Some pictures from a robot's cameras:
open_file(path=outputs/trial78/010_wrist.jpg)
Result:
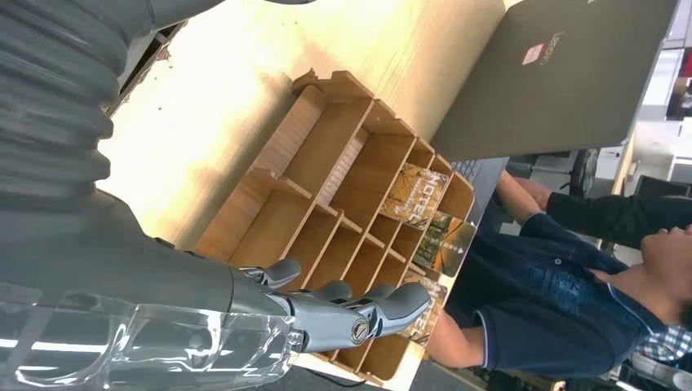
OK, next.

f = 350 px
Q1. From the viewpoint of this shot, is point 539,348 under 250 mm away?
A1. No

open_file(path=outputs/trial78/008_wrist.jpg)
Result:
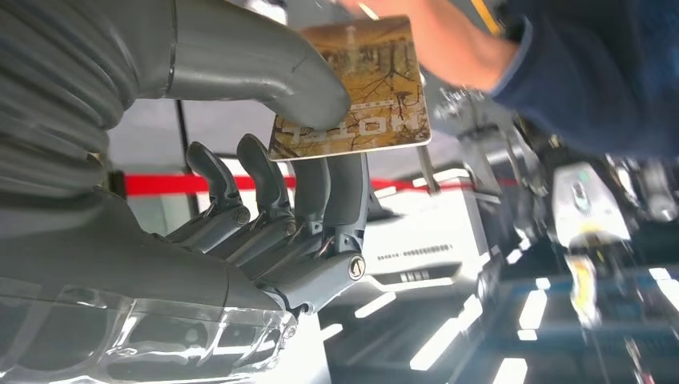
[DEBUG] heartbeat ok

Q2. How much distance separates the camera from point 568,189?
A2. Roughly 1586 mm.

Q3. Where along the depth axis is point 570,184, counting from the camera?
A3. 1578 mm, roughly.

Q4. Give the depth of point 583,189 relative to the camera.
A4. Maybe 1552 mm.

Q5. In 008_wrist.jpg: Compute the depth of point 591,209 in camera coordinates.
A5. About 1536 mm.

